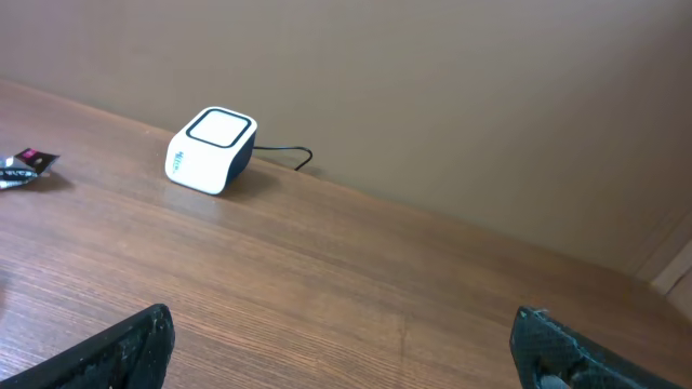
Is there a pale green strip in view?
no

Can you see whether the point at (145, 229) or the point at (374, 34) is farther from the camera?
The point at (374, 34) is farther.

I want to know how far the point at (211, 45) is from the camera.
58.7 cm or so.

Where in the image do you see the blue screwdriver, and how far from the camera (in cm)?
I can't tell, because I don't see any blue screwdriver.

